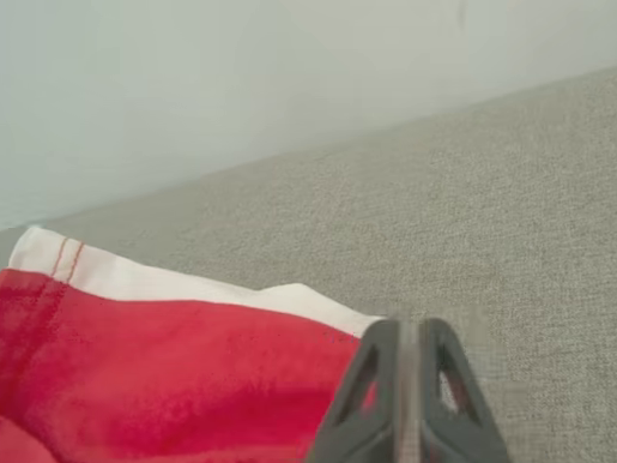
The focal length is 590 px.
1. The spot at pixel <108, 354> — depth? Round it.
It's roughly 18 cm from the lens.
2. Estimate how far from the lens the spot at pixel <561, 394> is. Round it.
Estimated at 15 cm.
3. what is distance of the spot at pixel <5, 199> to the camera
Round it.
About 70 cm from the camera.
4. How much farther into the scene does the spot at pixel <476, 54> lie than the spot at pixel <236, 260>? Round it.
Something like 16 cm.
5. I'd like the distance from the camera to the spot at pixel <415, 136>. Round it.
Roughly 31 cm from the viewpoint.
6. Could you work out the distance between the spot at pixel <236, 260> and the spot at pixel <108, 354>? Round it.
Around 11 cm.
